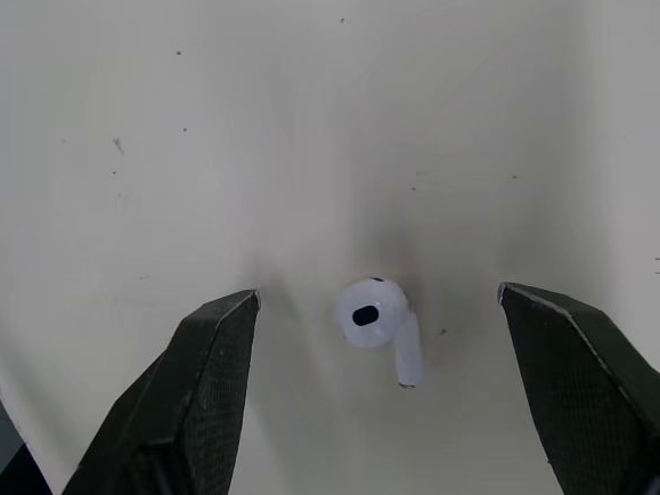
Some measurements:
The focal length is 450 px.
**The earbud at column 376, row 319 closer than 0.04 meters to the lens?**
No.

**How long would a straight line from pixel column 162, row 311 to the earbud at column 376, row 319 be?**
Approx. 0.052 meters.

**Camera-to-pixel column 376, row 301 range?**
Approx. 0.103 meters.

